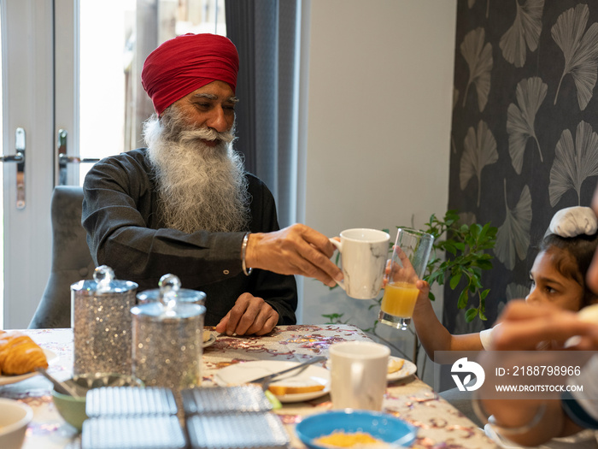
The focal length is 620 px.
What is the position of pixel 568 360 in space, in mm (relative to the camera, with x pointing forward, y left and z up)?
(1088, -471, -237)

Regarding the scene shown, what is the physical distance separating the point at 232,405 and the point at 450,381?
2.27m

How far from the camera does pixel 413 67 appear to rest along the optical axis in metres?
3.05

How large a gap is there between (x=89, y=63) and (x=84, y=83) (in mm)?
103

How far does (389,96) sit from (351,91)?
19 centimetres

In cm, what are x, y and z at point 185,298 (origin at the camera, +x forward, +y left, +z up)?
(103, 19, -12)

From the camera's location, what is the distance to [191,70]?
7.29ft

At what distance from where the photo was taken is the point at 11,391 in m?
1.12

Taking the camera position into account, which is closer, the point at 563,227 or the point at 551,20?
the point at 563,227

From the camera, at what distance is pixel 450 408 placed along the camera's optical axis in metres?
1.09

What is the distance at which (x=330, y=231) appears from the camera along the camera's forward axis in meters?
3.03

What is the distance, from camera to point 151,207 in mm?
2248

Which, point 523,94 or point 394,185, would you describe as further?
point 394,185

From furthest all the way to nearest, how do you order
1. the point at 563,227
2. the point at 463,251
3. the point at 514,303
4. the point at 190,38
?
the point at 463,251 → the point at 190,38 → the point at 563,227 → the point at 514,303

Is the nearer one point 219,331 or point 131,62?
point 219,331

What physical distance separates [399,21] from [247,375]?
2.31 m

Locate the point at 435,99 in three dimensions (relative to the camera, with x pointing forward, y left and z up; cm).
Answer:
(309, -68, 62)

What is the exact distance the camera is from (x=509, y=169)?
8.61 feet

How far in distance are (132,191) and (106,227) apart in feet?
1.82

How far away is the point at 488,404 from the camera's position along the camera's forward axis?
3.34 ft

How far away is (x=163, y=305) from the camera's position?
1.00 meters

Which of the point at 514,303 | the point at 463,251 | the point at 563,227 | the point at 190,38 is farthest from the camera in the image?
the point at 463,251

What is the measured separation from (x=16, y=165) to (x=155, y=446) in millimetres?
2694
